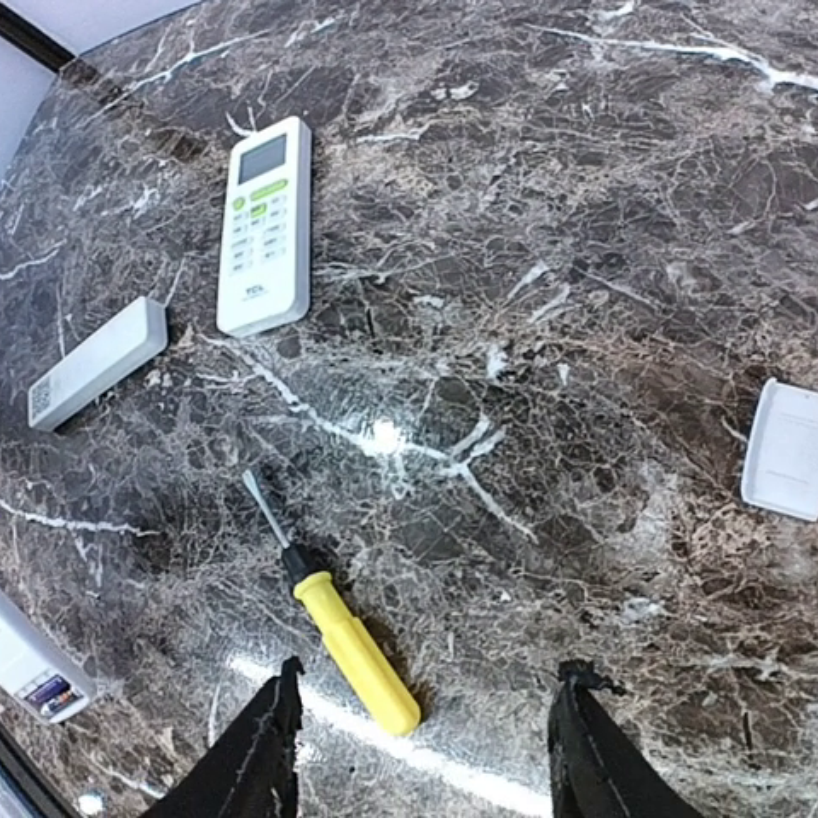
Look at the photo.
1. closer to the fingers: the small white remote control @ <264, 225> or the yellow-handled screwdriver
My pick is the yellow-handled screwdriver.
